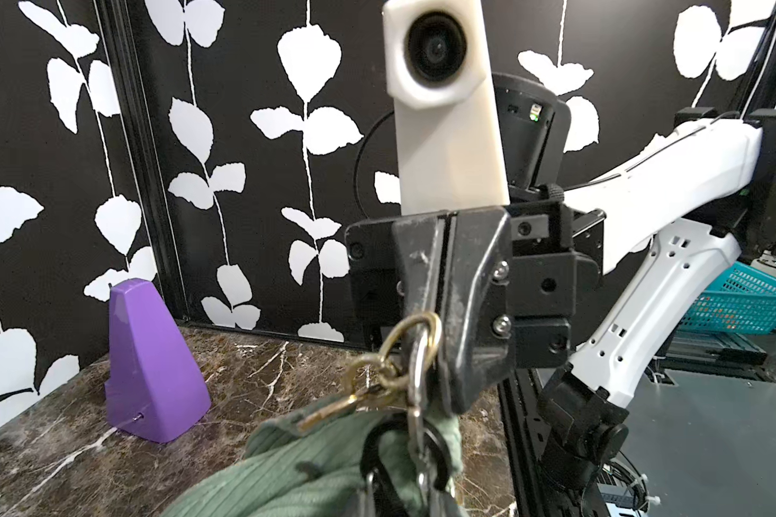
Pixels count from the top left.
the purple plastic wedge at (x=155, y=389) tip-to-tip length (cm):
18.4
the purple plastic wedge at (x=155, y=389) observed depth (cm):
46.3
